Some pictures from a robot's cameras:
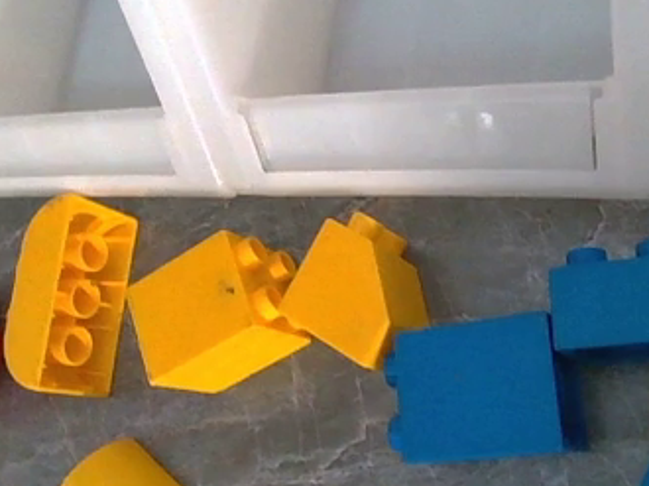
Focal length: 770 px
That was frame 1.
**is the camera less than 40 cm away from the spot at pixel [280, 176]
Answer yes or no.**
Yes

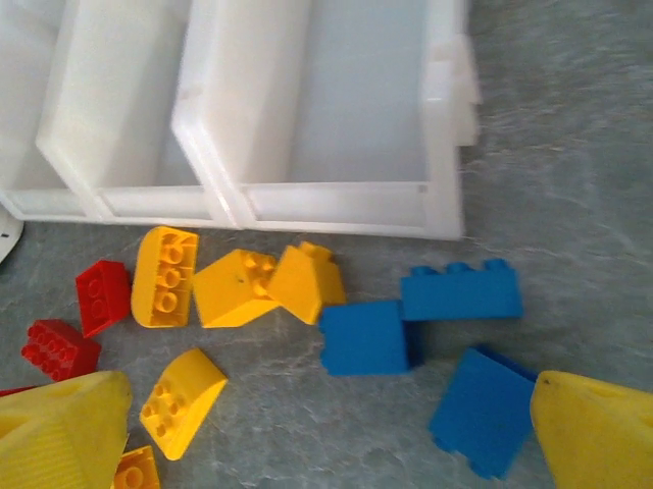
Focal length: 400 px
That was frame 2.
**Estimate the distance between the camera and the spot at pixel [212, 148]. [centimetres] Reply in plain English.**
The camera is 19.1 cm from the spot at pixel [212, 148].

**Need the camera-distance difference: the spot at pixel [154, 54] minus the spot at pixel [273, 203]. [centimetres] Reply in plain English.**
The spot at pixel [154, 54] is farther by 9.1 cm.

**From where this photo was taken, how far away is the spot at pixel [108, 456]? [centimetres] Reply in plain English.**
Approximately 8.5 cm.

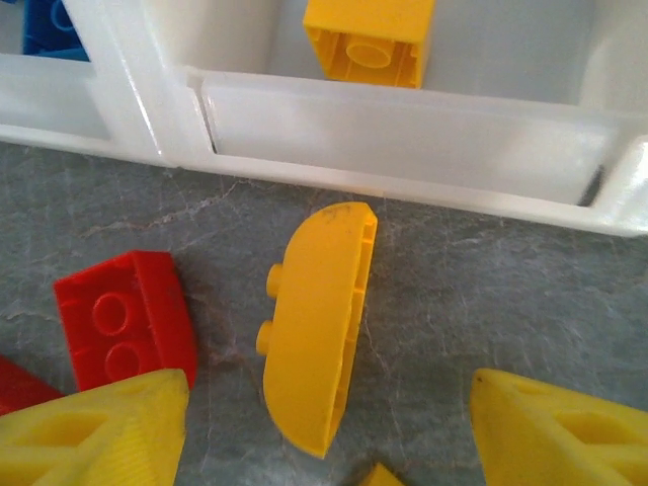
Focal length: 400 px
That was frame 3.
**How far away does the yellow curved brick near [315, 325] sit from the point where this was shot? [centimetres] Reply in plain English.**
Its depth is about 9.9 cm.

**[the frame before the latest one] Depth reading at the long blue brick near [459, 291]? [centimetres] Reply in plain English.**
16.5 cm from the camera.

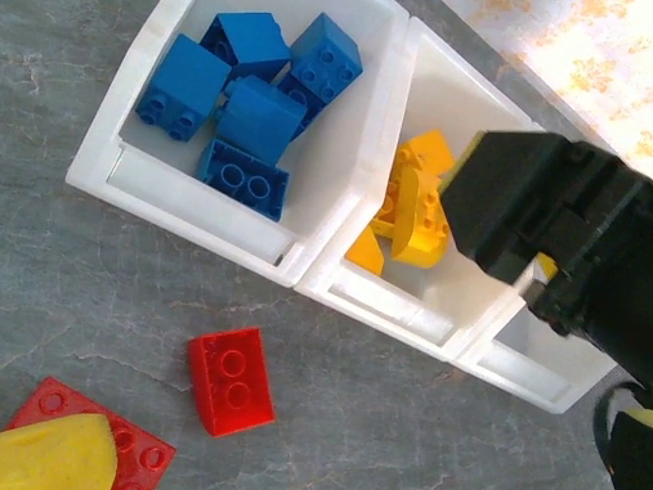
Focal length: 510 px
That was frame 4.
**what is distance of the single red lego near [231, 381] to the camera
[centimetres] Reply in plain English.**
About 24.9 cm from the camera.

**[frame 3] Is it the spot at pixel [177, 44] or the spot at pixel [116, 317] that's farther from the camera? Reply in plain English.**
The spot at pixel [116, 317] is deeper.

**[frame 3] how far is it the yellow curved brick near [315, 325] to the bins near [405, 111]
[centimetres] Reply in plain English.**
They're about 5.5 cm apart.

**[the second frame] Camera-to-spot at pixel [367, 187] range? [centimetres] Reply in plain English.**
Maybe 17.9 cm.

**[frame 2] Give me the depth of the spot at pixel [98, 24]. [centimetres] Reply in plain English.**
It's roughly 25.9 cm from the lens.

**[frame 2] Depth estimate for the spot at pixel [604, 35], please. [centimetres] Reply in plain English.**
The spot at pixel [604, 35] sits about 18.5 cm away.

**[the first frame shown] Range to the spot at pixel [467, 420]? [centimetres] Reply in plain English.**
Roughly 17.4 cm from the viewpoint.

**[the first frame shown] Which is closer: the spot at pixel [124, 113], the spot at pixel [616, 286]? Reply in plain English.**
the spot at pixel [616, 286]

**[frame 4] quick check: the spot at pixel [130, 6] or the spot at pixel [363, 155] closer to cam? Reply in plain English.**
I'd say the spot at pixel [363, 155].

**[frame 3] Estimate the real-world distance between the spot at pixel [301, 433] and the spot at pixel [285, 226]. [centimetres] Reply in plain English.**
Approximately 6.5 cm.

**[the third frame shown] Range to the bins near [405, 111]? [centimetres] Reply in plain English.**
Roughly 8.4 cm.

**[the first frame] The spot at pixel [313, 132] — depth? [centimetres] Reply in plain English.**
About 20.6 cm.

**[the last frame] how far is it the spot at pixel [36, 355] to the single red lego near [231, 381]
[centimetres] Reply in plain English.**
Somewhere around 8.6 cm.

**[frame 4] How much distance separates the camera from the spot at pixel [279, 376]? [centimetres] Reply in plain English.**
28.7 cm, roughly.

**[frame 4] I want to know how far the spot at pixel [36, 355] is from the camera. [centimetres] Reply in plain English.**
About 22.7 cm from the camera.

